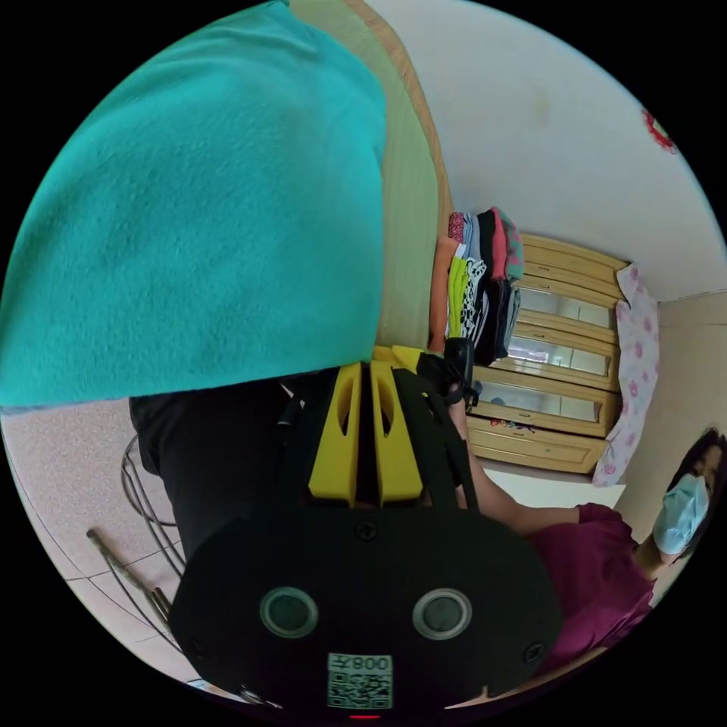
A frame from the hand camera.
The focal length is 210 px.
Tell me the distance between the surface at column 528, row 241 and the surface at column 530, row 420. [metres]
1.91 meters.
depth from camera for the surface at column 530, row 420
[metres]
1.79 meters.
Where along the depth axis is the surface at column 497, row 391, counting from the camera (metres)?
2.02 meters.
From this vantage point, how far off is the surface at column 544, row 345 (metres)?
1.75 meters.
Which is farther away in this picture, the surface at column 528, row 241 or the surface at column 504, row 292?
The surface at column 528, row 241.
